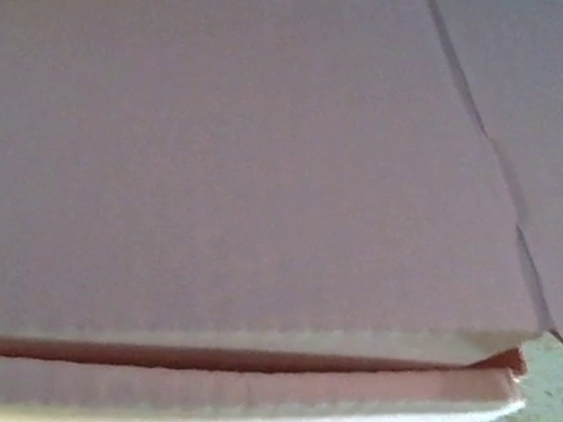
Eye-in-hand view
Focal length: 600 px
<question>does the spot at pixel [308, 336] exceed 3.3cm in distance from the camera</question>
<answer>yep</answer>
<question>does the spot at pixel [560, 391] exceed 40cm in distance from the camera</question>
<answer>nope</answer>
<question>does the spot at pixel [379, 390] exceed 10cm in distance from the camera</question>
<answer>nope</answer>
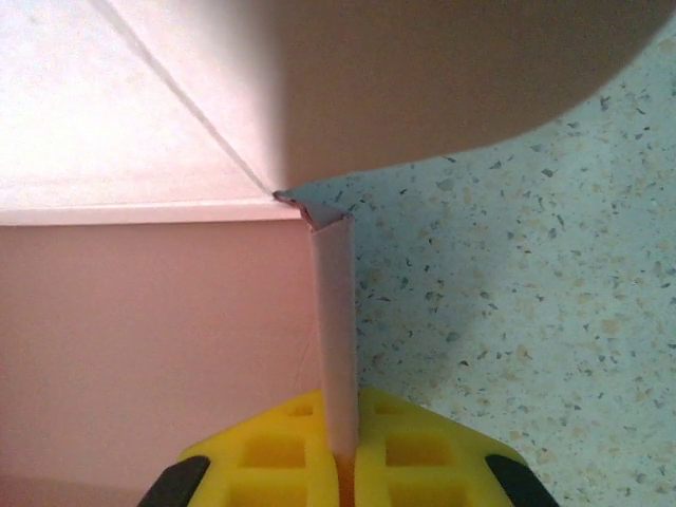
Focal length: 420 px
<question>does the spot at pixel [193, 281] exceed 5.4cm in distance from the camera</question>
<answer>yep</answer>
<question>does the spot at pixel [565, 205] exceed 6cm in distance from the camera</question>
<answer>yep</answer>
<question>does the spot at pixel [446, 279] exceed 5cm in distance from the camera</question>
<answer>yep</answer>
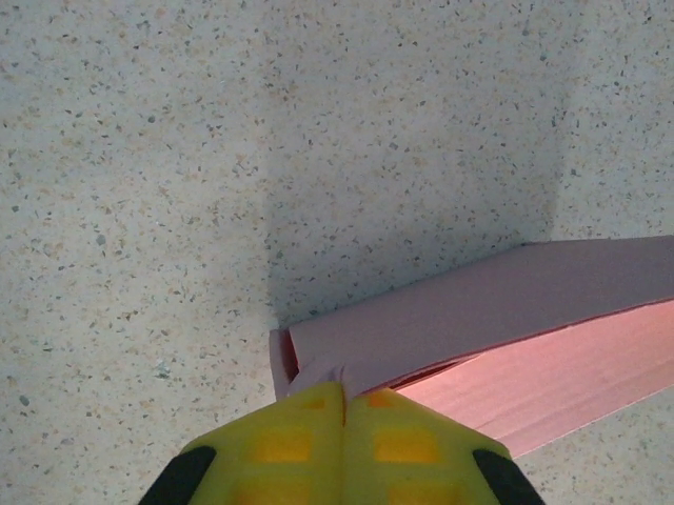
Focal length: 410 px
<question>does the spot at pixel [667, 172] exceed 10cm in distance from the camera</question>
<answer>yep</answer>
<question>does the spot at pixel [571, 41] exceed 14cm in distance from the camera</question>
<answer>yep</answer>
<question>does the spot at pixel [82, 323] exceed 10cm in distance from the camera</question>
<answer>yep</answer>
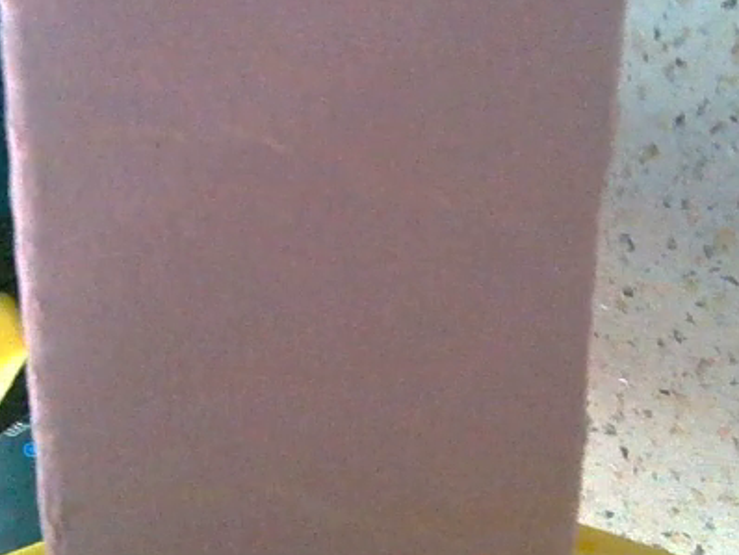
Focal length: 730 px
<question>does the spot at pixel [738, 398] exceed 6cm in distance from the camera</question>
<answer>yep</answer>
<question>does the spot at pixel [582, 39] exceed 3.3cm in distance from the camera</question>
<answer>yep</answer>
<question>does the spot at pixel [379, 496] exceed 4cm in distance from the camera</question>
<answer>yep</answer>
